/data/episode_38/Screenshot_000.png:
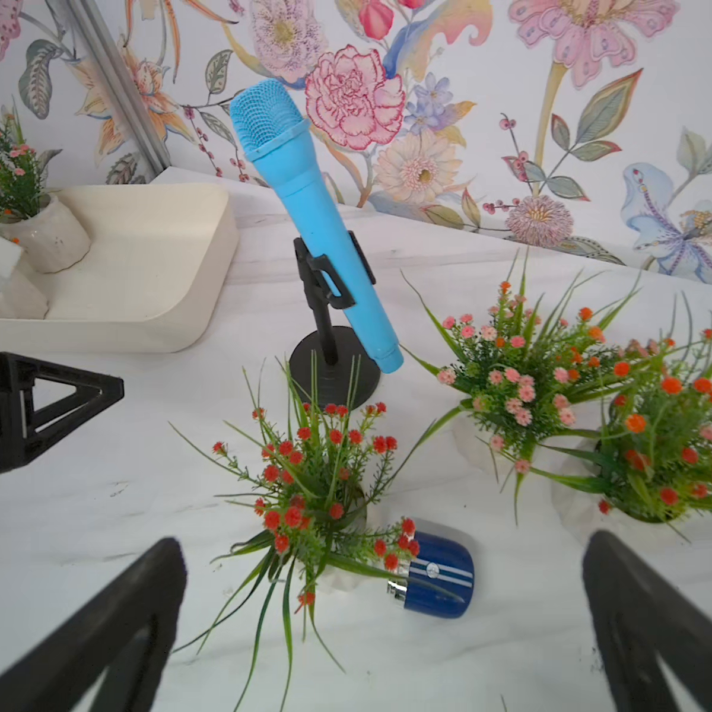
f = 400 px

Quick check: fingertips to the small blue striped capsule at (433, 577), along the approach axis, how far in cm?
About 15.1 centimeters, forward only.
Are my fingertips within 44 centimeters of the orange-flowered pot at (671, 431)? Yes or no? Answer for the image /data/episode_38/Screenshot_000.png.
yes
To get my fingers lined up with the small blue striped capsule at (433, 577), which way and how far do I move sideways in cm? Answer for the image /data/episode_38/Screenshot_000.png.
4.4 centimeters right, roughly.
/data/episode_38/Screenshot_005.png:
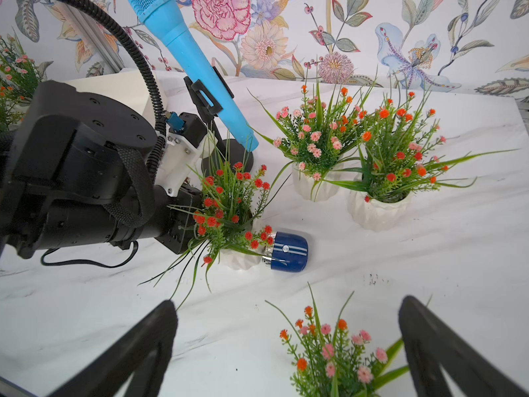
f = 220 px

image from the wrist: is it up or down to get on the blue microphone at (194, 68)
The answer is up.
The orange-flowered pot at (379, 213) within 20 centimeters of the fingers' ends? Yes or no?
no
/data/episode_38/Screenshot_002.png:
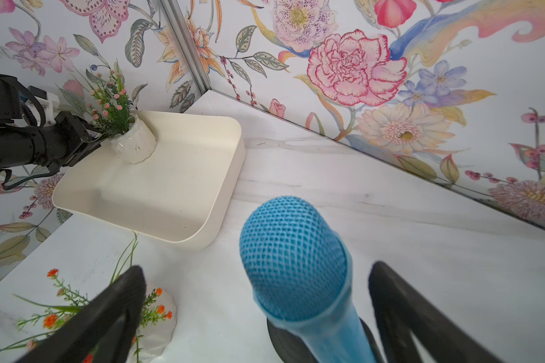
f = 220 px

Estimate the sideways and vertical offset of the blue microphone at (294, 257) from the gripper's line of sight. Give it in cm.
1.5 centimeters right and 1.5 centimeters up, then it's aligned.
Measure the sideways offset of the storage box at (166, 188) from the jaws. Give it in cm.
I'd say 19.8 centimeters left.
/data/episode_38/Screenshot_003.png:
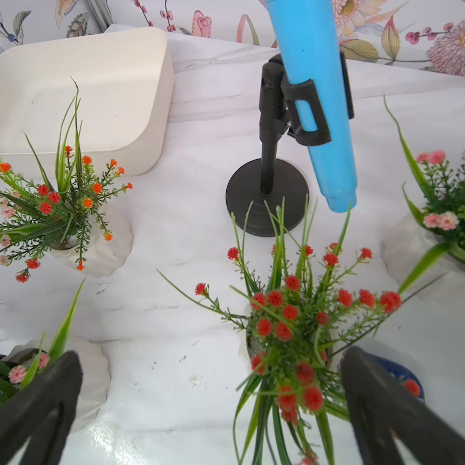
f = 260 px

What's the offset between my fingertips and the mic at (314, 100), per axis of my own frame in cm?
The fingertips need to go 7.0 centimeters right, 7.9 centimeters up and 12.8 centimeters forward.
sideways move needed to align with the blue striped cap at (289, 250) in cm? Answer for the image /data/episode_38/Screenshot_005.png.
Maybe 0.5 centimeters right.
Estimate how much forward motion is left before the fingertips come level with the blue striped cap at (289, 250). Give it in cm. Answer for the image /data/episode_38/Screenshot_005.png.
Around 20.7 centimeters to go.
